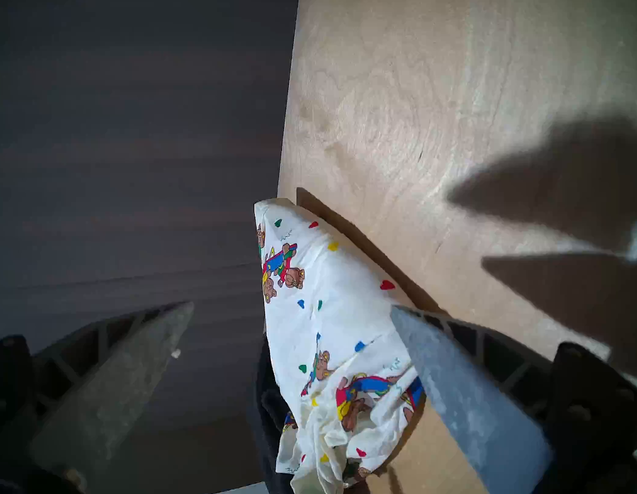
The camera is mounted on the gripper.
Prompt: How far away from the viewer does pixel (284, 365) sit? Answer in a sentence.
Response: Pixel (284, 365) sits about 11.7 inches away.

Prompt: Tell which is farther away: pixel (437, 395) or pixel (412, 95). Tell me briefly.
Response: Farther: pixel (412, 95)

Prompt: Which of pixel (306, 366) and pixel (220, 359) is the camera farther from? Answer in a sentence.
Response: Pixel (220, 359) sits farther back.

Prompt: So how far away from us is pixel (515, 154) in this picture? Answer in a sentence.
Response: I'd say 4.5 inches.

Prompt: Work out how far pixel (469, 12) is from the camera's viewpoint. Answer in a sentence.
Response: Pixel (469, 12) sits about 4.5 inches away.

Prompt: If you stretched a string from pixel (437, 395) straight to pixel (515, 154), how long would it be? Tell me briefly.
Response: Best guess: 3.8 inches.

